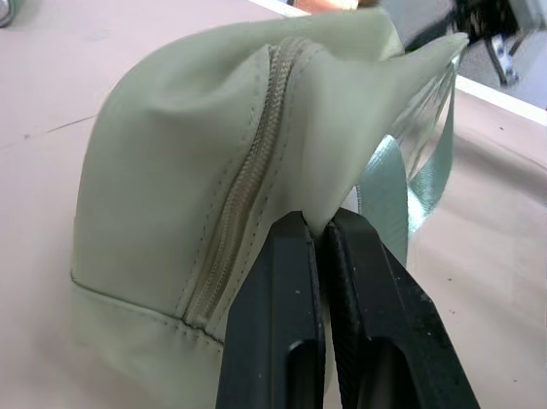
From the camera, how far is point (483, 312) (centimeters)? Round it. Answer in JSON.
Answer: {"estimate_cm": 25}
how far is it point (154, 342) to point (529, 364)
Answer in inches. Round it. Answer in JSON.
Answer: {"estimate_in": 9}
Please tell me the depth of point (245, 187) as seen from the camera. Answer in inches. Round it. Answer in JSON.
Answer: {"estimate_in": 4}
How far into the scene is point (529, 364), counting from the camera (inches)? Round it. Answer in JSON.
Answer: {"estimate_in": 9}
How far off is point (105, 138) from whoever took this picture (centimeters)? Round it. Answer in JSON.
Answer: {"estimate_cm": 11}
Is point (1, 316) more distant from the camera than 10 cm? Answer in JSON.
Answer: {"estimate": true}
